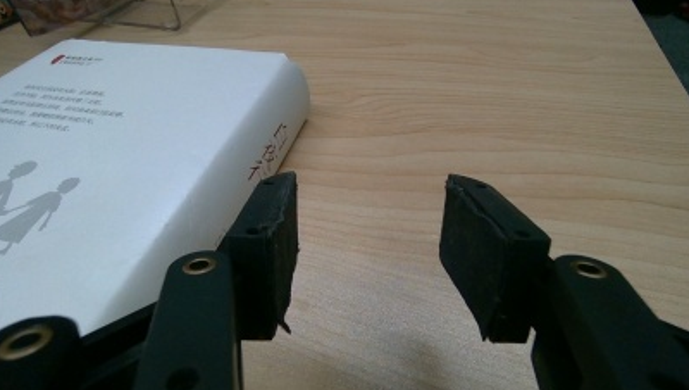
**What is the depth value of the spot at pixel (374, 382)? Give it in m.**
0.117

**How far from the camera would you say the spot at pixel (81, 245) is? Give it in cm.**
11.2

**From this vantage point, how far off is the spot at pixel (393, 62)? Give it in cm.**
24.9

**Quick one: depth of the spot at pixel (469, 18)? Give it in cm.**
29.0

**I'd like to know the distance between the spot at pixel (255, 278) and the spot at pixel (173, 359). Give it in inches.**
1.0

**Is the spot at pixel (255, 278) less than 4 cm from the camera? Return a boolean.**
false

